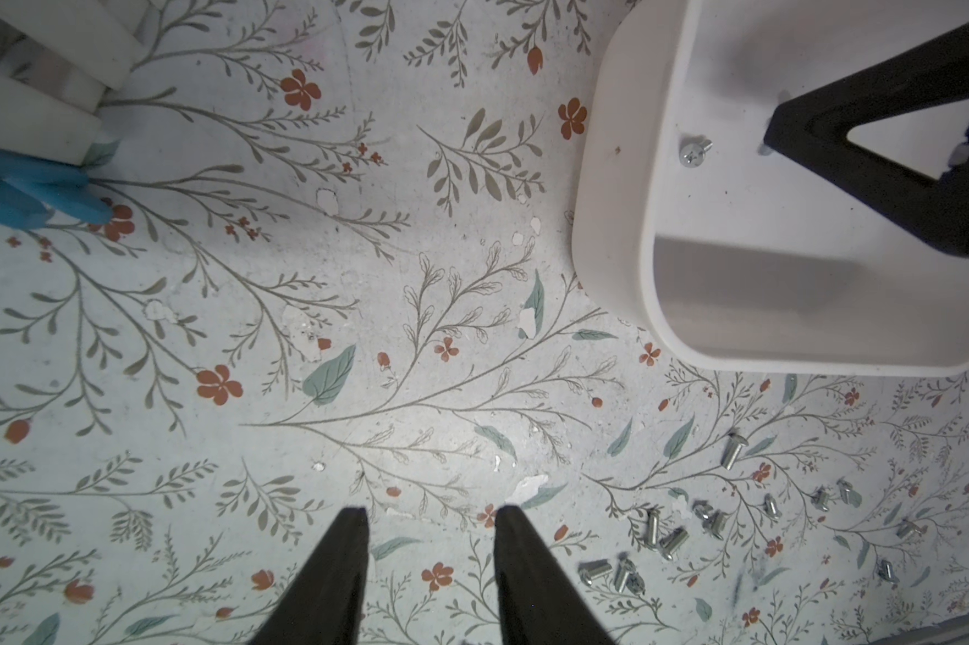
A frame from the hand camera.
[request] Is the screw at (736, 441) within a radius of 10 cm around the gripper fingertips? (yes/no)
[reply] No.
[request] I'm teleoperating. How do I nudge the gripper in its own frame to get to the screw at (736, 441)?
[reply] Right: 19.7 cm, down: 9.3 cm, forward: 12.3 cm.
